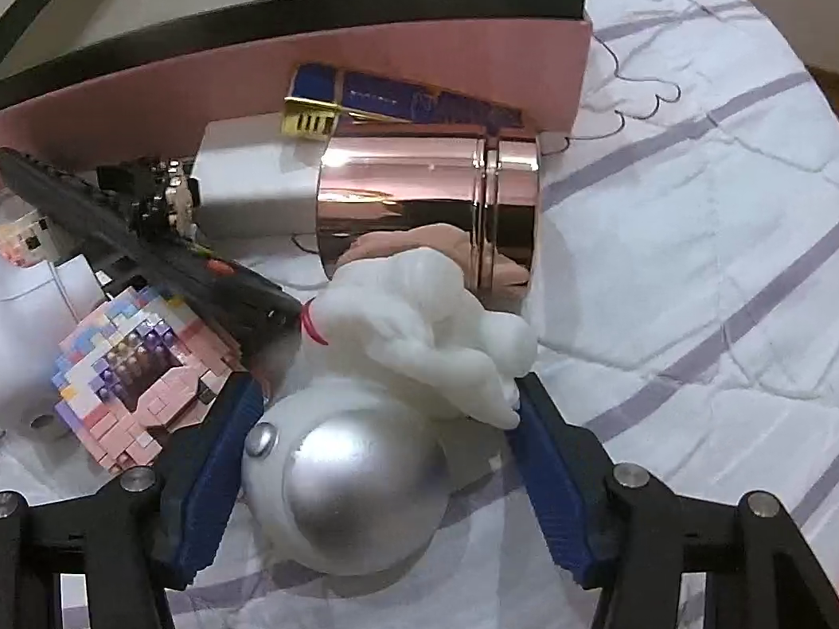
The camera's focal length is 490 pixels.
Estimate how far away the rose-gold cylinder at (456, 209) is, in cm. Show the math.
True size ≈ 5.1 cm
Edge pixels: (318, 199), (536, 216)
Apparent size = sqrt((536 - 318)^2 + (216 - 199)^2) = 219 px
Depth = focal length * true size / apparent size = 490 * 5.1 / 219 = 11.4 cm
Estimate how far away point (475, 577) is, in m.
0.097
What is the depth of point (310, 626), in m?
0.095
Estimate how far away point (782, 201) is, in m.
0.135
